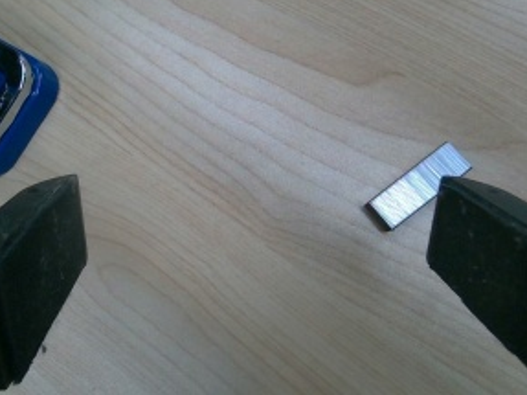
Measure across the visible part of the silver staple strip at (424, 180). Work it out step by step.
True size ≈ 3.6 cm
Endpoints: (379, 216), (459, 154)
Size in the image = √((459 − 379)² + (216 − 154)²) = 101 px
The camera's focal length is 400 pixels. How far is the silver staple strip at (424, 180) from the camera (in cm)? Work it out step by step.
Distance = focal length × true size / size in the image = 400 × 3.6 / 101 = 14.3 cm
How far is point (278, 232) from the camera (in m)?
0.15
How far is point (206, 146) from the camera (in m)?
0.16
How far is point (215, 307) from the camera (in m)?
0.15
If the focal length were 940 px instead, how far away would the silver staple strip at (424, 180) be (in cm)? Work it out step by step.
Distance = focal length × true size / size in the image = 940 × 3.6 / 101 = 33.5 cm
